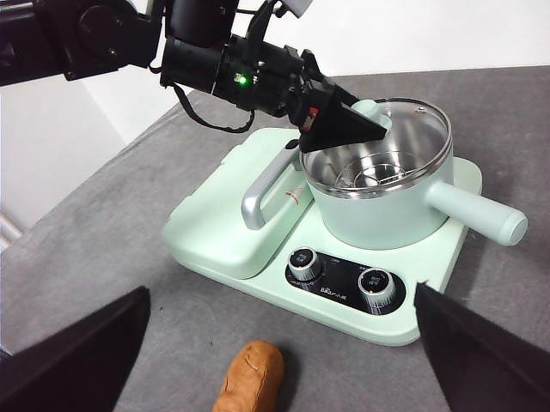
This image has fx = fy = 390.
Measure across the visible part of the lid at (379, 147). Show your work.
Physical size ≈ 15.2 cm
Edge pixels: (302, 154), (451, 141)
Size in pixels = sqrt((451 - 302)^2 + (154 - 141)^2) = 150 px
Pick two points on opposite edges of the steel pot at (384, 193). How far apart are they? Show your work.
Physical size ≈ 15.7 cm
Edge pixels: (411, 99), (415, 241)
Size in pixels = sqrt((415 - 411)^2 + (241 - 99)^2) = 142 px
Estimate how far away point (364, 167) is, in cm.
44.6
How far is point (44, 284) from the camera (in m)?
0.67
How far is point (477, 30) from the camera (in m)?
0.66
